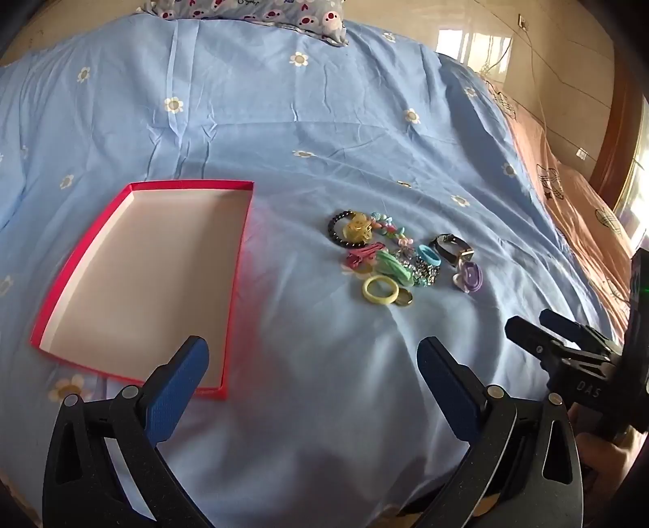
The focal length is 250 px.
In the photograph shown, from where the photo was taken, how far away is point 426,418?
0.141m

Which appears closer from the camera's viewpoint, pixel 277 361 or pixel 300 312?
pixel 277 361

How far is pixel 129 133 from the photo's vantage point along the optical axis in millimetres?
404

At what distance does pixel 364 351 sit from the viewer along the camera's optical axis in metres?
0.183

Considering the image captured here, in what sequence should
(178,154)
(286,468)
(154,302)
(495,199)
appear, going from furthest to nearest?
(495,199), (178,154), (154,302), (286,468)

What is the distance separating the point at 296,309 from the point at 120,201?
1.099 feet

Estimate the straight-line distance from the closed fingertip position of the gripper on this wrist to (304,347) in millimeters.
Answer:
64

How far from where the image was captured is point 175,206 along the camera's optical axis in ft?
1.100

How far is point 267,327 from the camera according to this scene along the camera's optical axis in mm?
203

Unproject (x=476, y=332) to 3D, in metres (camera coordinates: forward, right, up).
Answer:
(0.200, 0.160, -0.064)

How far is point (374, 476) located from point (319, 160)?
51.6 centimetres

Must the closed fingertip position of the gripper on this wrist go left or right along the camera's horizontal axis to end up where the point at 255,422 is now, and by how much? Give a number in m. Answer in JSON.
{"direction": "left", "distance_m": 0.038}

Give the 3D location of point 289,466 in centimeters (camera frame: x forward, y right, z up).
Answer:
(12.0, -1.5, -12.5)

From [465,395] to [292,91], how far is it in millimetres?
657

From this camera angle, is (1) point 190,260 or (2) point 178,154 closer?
(1) point 190,260

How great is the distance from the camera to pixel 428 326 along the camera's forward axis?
0.207 meters

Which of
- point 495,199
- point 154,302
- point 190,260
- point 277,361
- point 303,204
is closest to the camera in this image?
point 277,361

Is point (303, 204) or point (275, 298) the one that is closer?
point (275, 298)

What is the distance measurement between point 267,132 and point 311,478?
60.3 cm

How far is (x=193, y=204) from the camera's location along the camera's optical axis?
0.342 m

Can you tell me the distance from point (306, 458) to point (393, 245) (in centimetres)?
26.3

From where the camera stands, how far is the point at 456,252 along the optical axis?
302mm

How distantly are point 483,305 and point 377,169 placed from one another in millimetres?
361

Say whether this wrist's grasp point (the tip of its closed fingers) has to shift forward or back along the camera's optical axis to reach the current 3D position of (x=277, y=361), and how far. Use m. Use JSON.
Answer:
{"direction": "forward", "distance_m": 0.048}

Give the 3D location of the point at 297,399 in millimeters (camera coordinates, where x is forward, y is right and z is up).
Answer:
(155, -11, -91)

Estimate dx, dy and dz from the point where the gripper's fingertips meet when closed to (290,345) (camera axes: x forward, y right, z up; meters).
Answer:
(0.059, -0.017, -0.027)

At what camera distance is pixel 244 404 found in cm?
15.1
